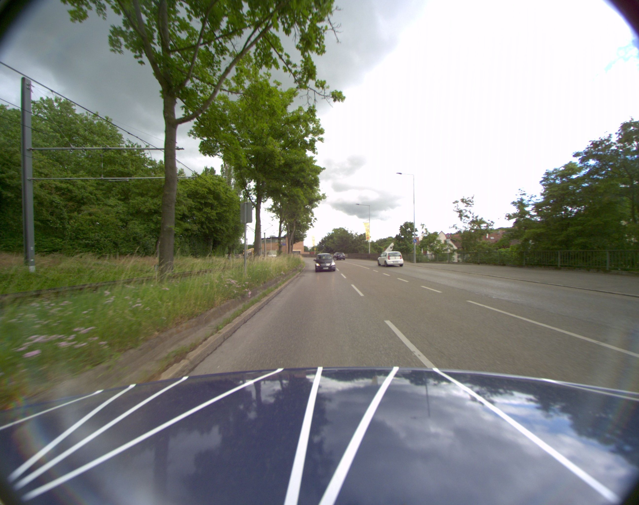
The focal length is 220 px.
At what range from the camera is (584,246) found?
13.1m

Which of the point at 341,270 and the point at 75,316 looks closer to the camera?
the point at 75,316

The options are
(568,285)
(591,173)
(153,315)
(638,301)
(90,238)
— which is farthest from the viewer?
(90,238)

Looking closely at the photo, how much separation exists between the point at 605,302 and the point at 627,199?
37.4 ft

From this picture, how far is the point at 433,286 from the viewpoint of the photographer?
33.3 ft

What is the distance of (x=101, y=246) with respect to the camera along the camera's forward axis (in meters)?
17.6

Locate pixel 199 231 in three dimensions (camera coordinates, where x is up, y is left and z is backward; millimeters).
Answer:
(3388, 17361, -32070)

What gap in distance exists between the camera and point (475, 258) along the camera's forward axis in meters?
23.2

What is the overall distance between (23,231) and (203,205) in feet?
67.7

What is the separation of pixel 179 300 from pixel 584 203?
799 inches

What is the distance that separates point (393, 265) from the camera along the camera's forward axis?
777 inches

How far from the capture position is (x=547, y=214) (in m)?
14.6

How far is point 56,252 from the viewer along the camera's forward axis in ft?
50.7

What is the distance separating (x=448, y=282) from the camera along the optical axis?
36.2ft

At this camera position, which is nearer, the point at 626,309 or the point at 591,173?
the point at 626,309

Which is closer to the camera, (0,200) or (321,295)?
(321,295)

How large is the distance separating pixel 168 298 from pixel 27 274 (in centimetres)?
1356

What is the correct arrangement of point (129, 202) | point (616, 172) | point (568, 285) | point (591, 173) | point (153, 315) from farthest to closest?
point (129, 202)
point (591, 173)
point (616, 172)
point (568, 285)
point (153, 315)

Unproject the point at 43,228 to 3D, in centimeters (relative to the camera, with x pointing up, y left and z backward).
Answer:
(182, 1945, -1574)

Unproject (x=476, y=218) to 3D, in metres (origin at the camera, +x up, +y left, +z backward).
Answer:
(4.60, -19.65, -28.38)

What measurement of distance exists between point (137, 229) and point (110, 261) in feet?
12.1

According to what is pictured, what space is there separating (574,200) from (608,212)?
1579mm

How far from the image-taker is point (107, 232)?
706 inches
